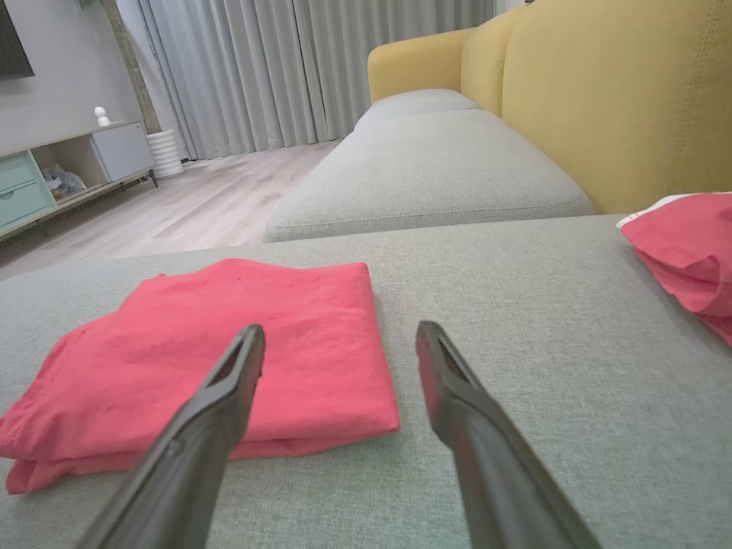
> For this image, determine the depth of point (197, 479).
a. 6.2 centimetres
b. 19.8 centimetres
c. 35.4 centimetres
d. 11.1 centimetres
a. 6.2 centimetres
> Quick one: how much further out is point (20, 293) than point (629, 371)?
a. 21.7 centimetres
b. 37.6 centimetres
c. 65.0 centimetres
a. 21.7 centimetres
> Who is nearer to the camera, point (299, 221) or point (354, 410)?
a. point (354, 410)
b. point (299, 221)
a. point (354, 410)
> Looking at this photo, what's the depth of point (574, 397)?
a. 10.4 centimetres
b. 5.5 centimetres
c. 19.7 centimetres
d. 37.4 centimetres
c. 19.7 centimetres
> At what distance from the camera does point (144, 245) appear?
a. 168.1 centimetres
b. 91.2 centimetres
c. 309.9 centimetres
a. 168.1 centimetres
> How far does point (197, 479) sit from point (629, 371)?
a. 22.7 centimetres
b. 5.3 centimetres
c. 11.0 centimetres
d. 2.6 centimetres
a. 22.7 centimetres
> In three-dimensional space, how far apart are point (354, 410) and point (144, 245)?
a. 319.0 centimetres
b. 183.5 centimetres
b. 183.5 centimetres
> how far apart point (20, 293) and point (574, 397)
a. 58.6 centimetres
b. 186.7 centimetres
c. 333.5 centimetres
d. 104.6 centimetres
a. 58.6 centimetres
